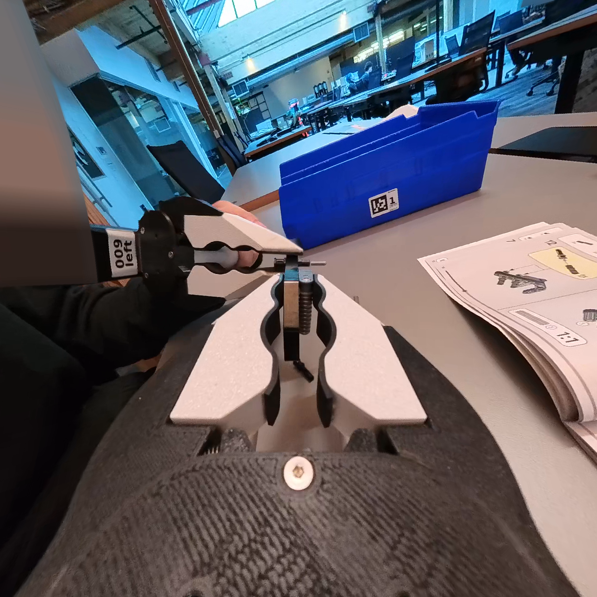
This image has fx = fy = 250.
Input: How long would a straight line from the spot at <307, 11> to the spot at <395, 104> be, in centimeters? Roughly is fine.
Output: Around 363 centimeters.
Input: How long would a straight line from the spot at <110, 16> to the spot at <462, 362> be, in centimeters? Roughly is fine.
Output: Around 670 centimeters.
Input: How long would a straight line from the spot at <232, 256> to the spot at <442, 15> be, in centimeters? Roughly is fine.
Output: Around 760 centimeters.
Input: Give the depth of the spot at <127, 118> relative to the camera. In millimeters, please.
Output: Looks like 4392 millimeters.
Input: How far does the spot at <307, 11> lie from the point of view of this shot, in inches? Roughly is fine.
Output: Estimated at 190 inches.
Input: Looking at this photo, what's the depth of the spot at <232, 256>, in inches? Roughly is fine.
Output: Around 9 inches.
